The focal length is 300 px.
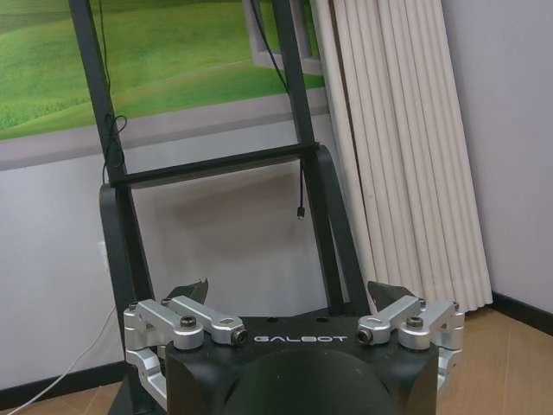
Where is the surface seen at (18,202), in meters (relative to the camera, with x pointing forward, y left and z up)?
(0.750, 0.652, 0.009)

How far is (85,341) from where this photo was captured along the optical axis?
31.12 inches

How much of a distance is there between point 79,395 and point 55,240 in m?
0.411

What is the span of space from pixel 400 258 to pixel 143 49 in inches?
33.78

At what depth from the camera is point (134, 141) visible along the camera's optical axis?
0.776 m

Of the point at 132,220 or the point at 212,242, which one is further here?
the point at 212,242

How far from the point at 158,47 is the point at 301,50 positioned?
379 mm

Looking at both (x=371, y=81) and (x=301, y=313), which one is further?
(x=301, y=313)

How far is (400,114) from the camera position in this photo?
0.754 meters

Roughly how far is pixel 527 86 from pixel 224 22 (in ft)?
2.403

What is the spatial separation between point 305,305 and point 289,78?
622 millimetres

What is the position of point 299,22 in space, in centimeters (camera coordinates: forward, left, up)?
(80.0, -7.1, 50.0)

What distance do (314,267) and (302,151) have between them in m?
0.371

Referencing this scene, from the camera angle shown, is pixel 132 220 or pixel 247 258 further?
pixel 247 258

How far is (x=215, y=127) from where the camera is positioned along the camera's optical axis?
2.618 feet

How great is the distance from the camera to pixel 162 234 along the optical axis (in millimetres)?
797

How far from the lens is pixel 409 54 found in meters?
0.749

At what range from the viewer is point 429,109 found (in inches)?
29.91

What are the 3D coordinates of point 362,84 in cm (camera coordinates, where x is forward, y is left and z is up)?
(73.8, -22.3, 30.5)

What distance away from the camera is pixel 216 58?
0.787 meters

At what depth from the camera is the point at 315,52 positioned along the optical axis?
2.662ft
